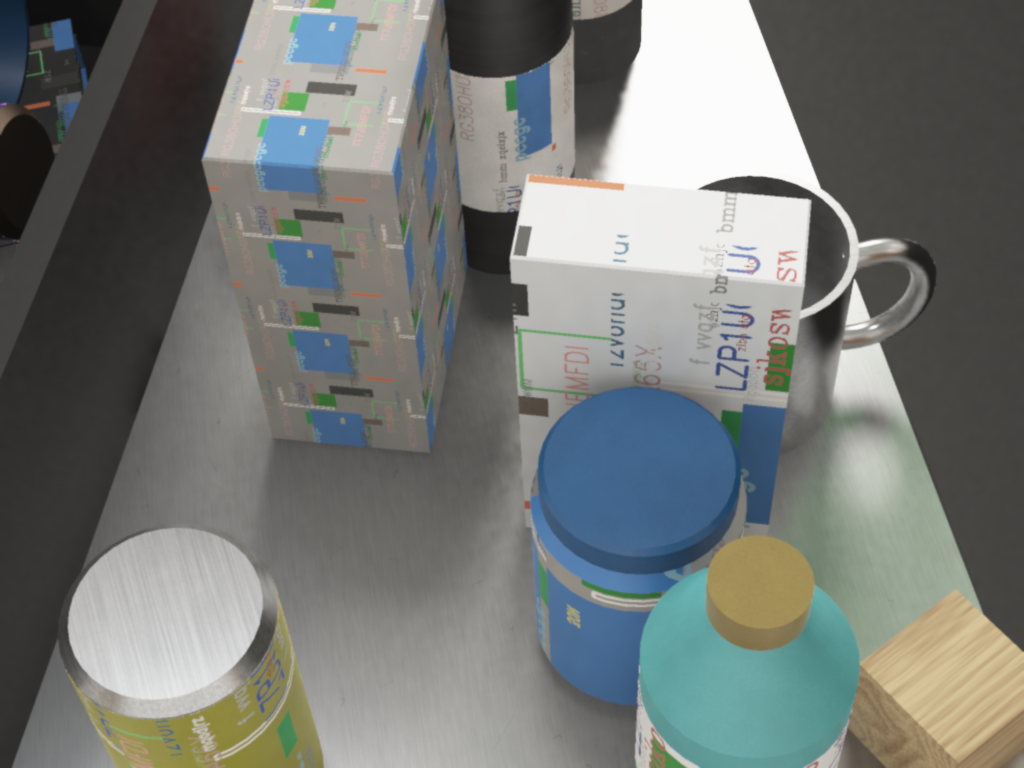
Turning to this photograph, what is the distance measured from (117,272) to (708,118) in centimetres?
28.3

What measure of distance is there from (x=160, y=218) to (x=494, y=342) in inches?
5.72

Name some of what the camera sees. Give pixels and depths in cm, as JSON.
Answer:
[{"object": "bottle", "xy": [746, 666], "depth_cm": 51.1}, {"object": "jar", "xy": [625, 525], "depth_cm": 56.5}]

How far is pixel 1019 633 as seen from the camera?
3.326 ft

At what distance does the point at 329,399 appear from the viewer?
69.1 centimetres

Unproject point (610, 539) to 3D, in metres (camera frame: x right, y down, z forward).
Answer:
(0.031, 0.049, 0.562)

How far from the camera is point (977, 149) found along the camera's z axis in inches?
37.49

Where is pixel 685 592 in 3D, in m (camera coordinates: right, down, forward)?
(0.052, 0.063, 0.539)

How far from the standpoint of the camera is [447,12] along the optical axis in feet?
2.148

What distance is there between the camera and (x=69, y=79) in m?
0.797

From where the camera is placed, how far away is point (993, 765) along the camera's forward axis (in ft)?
2.020

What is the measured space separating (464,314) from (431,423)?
0.213 feet

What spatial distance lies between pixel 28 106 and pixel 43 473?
0.723 feet

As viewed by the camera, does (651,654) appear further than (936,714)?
No

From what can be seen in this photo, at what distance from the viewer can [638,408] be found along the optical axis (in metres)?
0.592

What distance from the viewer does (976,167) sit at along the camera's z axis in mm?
958

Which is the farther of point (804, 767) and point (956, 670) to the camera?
point (956, 670)

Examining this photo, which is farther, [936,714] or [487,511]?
[487,511]
